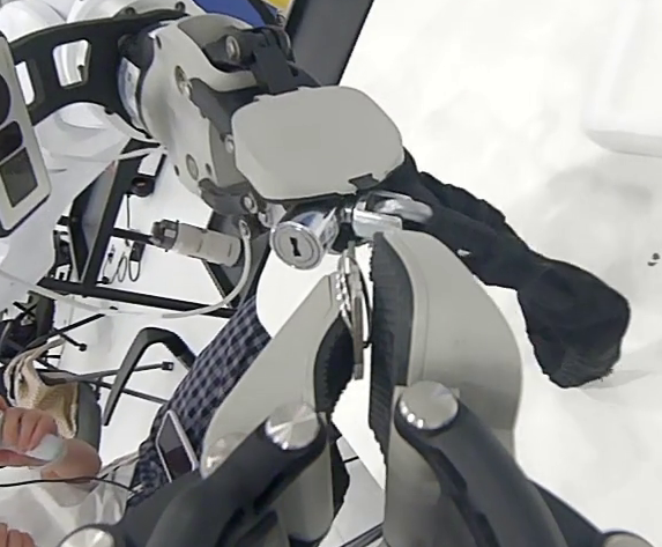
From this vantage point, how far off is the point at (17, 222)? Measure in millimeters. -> About 213 mm
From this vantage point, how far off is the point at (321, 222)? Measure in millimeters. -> About 182 mm
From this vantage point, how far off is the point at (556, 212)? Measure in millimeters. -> About 420 mm
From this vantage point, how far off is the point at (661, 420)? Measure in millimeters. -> About 329 mm
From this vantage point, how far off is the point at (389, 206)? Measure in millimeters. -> About 186 mm
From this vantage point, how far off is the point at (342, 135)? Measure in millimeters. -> About 193 mm
